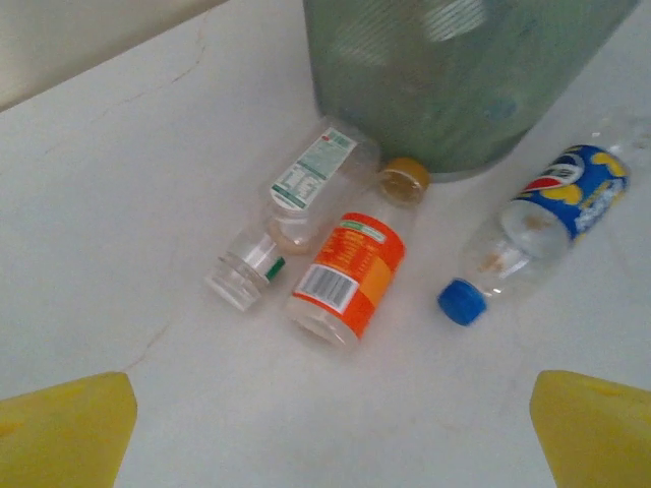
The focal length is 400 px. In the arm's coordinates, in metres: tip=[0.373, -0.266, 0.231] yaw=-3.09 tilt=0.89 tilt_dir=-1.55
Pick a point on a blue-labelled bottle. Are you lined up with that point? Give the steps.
Blue-labelled bottle: pixel (519, 246)
Spot straight below the gripper: (325, 419)
Error right in the picture ≈ 0.140 m
Error up in the picture ≈ 0.112 m
Picture right, in the arm's axes = (cos(yaw), sin(yaw)) = (cos(-3.09), sin(-3.09)) = (-0.999, -0.052)
Picture up, in the arm's axes = (-sin(yaw), cos(yaw)) = (0.052, -0.999)
Move = error right × picture right + error up × picture up = 0.140 × (-0.999, -0.052) + 0.112 × (0.052, -0.999) = (-0.134, -0.119) m
New position = tip + move = (0.373, -0.266) + (-0.134, -0.119) = (0.239, -0.385) m
Length of the move = √((-0.134)² + (-0.119)²) = 0.179 m
Lined up (within 0.02 m)? 0.179 ≥ 0.02, so no
